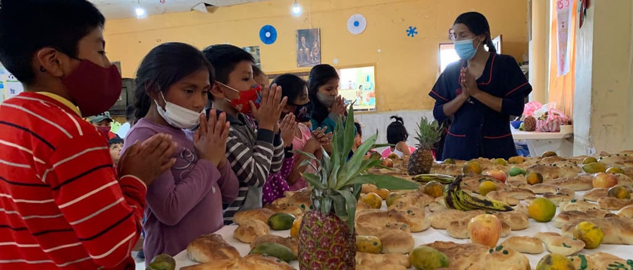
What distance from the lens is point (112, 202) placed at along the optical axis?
110 cm

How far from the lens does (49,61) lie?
1.21 metres

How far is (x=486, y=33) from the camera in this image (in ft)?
11.1

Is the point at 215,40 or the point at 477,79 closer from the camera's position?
the point at 477,79

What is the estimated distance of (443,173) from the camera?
286 cm

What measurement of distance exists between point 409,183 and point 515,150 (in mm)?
2692

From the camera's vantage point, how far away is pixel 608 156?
113 inches

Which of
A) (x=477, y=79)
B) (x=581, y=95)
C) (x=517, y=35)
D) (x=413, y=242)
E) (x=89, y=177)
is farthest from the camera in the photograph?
(x=517, y=35)

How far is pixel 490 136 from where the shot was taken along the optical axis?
3.38 metres

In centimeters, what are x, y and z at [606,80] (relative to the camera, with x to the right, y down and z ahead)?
(258, -48, 379)

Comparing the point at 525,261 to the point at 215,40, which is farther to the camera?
the point at 215,40

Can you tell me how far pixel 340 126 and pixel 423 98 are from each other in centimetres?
772

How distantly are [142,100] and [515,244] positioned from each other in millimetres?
1665

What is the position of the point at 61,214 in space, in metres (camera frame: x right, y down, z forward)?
(-0.68, 0.21, 1.13)

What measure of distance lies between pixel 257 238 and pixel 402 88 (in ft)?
25.1

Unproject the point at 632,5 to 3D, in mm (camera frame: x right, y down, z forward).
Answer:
(2682, -1101, 3613)

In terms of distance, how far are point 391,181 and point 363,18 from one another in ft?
26.7

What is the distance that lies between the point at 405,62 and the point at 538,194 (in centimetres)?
673

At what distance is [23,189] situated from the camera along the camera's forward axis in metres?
1.10

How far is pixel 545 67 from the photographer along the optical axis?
22.8 ft

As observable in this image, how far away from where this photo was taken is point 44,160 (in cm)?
107

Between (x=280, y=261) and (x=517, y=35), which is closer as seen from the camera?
(x=280, y=261)

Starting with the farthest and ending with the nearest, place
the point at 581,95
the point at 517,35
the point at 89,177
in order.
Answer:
the point at 517,35 > the point at 581,95 > the point at 89,177
